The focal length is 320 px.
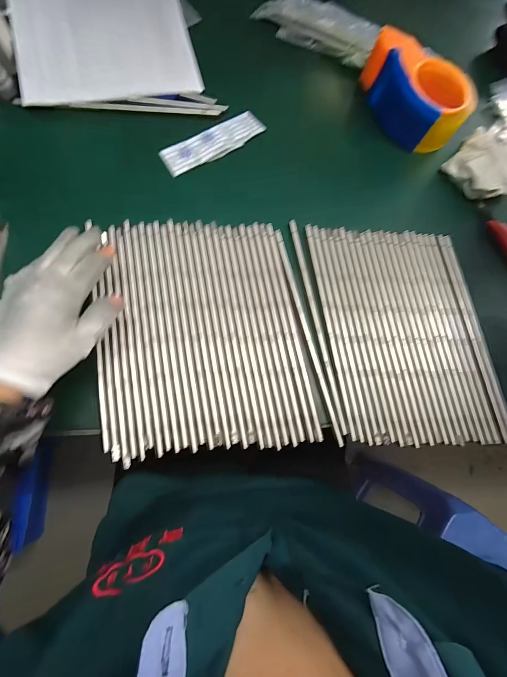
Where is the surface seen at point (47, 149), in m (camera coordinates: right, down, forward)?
(-0.263, -0.241, 0.405)

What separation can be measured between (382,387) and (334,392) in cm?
5.3

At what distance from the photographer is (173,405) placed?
311mm

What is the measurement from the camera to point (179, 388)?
0.316 meters

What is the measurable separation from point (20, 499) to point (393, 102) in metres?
1.113

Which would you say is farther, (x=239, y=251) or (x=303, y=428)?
(x=239, y=251)

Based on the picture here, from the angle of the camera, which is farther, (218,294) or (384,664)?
(218,294)

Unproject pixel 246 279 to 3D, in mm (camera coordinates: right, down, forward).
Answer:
(-8, -65, 352)

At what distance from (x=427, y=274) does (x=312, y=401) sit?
207mm

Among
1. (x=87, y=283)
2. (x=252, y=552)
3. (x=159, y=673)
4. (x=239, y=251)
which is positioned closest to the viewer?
(x=159, y=673)

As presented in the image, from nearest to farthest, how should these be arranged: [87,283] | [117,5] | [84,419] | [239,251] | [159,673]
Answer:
[159,673] < [87,283] < [84,419] < [239,251] < [117,5]

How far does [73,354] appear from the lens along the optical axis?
261 mm

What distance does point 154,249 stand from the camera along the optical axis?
1.153ft

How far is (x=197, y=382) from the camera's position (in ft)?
1.048

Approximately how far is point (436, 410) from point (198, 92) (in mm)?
477

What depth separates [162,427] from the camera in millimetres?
306

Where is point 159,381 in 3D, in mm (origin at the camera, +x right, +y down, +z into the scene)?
(-94, 43, 316)

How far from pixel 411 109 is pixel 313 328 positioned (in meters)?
0.304

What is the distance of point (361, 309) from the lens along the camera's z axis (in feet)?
1.165

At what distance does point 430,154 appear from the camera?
429 mm

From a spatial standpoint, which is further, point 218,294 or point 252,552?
point 218,294

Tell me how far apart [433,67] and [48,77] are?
464 mm

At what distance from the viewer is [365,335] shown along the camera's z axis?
13.67 inches
